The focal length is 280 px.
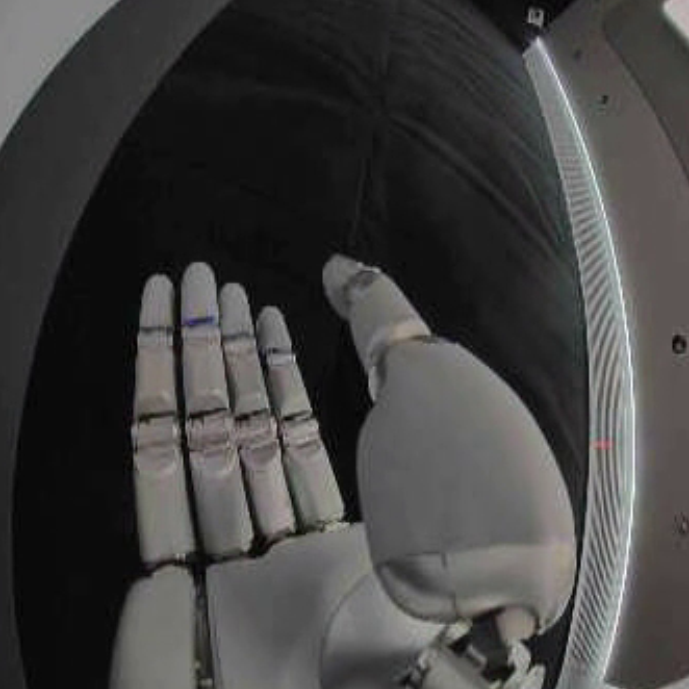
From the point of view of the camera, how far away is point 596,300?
121.9cm

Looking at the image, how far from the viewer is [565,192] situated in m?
1.432

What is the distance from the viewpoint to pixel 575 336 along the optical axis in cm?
110.7

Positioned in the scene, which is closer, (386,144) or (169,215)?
(169,215)

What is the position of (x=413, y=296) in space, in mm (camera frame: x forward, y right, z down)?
(708, 176, -100)

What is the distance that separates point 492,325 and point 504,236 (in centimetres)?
35.5

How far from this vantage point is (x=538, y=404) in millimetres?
870

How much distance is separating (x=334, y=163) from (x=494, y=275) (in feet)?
1.980

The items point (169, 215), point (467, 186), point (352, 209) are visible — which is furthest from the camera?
point (467, 186)

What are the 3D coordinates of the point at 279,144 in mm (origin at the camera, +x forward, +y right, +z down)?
(629, -160, -399)

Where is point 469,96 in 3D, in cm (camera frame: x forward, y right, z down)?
(111.8, 60.8, -99.1)

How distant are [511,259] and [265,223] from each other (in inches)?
34.89

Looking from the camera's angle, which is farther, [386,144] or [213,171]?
[386,144]

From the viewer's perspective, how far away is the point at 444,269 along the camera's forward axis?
2.549ft

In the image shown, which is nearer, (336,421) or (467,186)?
(336,421)

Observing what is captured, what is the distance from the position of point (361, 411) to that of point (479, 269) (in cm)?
57.7

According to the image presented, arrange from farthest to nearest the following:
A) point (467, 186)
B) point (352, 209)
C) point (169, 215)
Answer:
point (467, 186) > point (352, 209) > point (169, 215)

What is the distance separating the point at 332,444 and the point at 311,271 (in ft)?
0.973

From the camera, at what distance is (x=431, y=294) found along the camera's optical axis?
73.7 cm

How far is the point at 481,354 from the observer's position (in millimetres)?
776

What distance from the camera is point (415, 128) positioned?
86.4 centimetres

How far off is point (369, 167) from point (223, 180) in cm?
39.3

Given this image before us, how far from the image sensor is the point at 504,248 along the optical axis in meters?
0.943
